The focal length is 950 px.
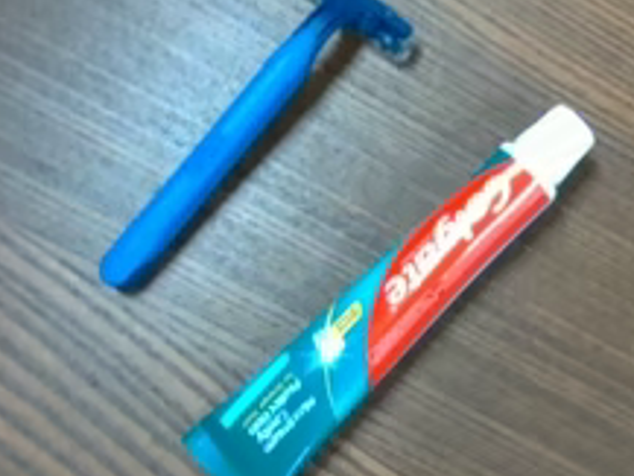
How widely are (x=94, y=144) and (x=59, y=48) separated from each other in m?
0.03

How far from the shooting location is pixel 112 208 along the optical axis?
0.980 ft

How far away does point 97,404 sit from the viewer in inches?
11.39

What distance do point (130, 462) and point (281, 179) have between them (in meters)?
0.09

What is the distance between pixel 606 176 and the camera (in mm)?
280

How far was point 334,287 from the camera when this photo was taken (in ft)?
0.94

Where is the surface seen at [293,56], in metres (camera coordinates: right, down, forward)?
(-0.005, -0.052, 0.283)

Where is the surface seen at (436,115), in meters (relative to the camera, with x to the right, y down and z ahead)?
(0.037, -0.037, 0.291)

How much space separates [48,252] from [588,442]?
16.6 centimetres

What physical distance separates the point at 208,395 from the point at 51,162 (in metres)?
0.08

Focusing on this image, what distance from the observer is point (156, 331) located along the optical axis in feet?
0.95

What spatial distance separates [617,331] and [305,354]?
3.59 inches

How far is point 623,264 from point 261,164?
0.369 ft

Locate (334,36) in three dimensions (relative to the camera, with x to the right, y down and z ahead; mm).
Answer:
(7, -62, 299)

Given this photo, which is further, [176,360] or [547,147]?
[176,360]

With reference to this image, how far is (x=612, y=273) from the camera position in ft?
0.90

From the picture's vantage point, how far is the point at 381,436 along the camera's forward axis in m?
0.28

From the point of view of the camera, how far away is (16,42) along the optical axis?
312 millimetres

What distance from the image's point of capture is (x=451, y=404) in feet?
0.90
